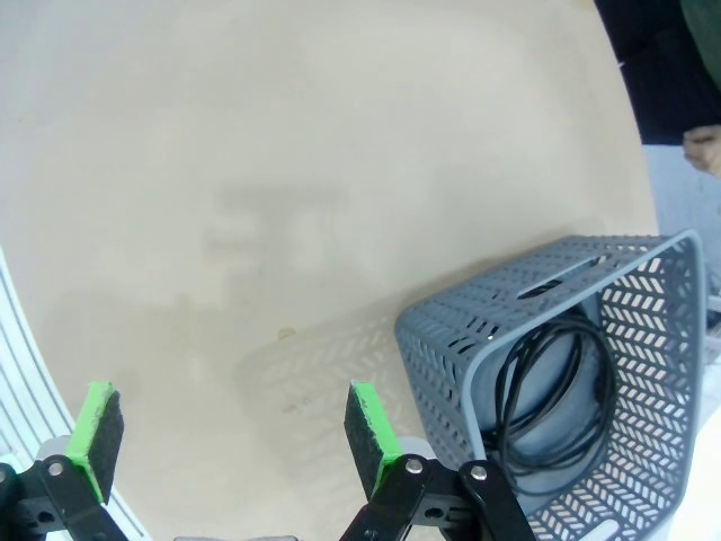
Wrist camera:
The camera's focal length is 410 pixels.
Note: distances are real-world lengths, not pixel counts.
Estimate the distance that separates the point at column 117, row 105 and the point at column 233, row 339. A rough figure will do. Answer: 18 cm.
Estimate the distance that separates the point at column 181, row 432 and the point at column 117, row 273. A rough figure will do. Answer: 13 cm.
Estimate the distance that separates the point at column 314, row 47 and the point at column 179, row 136. A rough figure will do. Answer: 11 cm.
Find out if the point at column 181, row 432 is farther than 47 cm from the camera
Write 1 for yes and 0 for no. Answer: 0
How far back from the lens is the point at column 117, row 273? A rough figure will do. Answer: 25 cm.
is the camera less than 60 cm away from the point at column 314, row 47
Write 1 for yes and 0 for no. Answer: 1
